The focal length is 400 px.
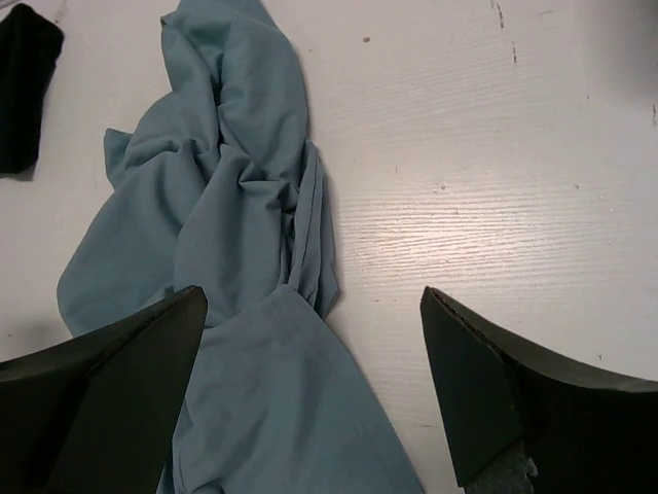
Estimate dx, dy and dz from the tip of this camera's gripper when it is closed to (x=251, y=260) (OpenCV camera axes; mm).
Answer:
(-55, -11, 168)

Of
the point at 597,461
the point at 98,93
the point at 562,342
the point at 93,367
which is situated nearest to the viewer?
the point at 597,461

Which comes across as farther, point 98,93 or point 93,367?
point 98,93

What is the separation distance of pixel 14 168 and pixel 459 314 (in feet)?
2.002

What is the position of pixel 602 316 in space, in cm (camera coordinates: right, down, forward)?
(17.7, 4.1, 25.7)

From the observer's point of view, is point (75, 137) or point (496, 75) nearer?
point (496, 75)

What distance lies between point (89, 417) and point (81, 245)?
1.076 feet

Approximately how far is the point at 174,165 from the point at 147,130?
0.278 feet

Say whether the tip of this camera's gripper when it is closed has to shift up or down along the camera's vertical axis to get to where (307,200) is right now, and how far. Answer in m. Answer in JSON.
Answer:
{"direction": "up", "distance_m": 0.060}

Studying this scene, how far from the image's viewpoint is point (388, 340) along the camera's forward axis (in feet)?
1.011

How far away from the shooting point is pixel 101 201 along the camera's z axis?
0.460 m

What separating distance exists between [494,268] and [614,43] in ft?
0.585

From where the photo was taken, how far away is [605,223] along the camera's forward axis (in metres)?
0.265

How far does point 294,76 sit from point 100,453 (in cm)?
34.7

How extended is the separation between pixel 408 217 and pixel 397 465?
184mm

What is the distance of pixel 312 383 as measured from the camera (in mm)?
324

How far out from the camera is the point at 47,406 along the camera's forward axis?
2.64 inches

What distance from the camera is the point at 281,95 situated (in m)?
0.356

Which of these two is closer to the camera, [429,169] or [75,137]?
[429,169]

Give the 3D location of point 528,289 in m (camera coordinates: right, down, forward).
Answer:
(0.138, 0.025, 0.277)

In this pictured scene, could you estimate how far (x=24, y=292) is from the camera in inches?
19.24

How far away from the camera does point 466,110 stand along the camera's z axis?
1.028 feet

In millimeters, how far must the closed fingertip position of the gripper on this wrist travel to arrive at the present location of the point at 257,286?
168

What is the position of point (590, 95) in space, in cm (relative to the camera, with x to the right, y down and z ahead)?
(18.4, -11.1, 28.1)

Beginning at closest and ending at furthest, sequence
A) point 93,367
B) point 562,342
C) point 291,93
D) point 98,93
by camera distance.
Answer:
point 93,367
point 562,342
point 291,93
point 98,93

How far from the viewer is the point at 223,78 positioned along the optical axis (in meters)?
0.368

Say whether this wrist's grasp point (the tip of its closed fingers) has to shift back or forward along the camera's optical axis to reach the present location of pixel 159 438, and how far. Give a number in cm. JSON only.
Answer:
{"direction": "back", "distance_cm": 3.8}
